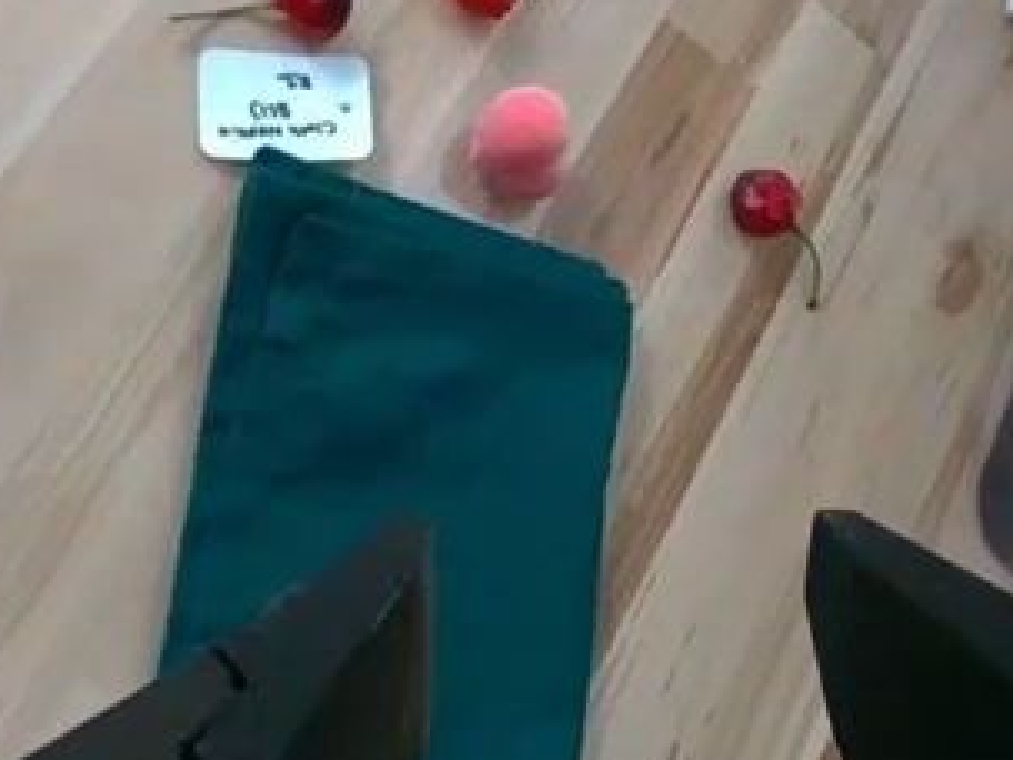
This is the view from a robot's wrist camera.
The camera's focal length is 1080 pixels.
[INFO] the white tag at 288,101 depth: 323 mm
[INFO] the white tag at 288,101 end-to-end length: 50 mm
